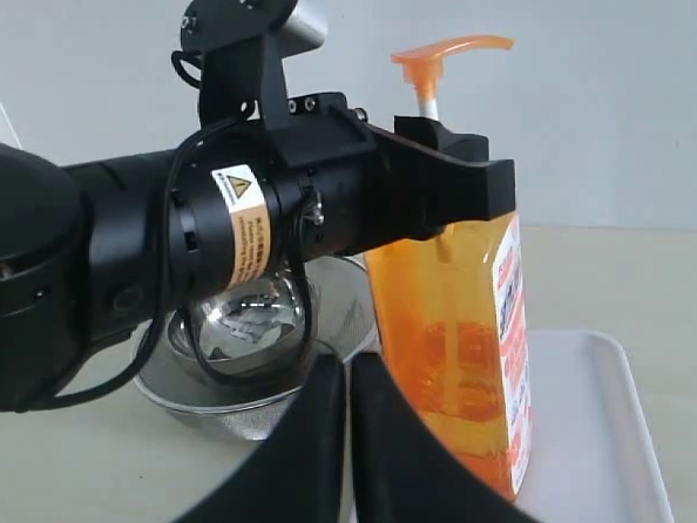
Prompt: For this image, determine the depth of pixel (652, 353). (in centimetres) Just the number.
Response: 48.9

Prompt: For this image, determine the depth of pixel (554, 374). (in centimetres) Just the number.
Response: 48.9

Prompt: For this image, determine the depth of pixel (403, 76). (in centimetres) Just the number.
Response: 65.6

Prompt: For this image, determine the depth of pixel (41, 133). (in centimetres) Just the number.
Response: 93.1

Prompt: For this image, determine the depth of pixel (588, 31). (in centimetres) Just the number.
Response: 55.1

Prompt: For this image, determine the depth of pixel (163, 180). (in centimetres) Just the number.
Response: 21.2

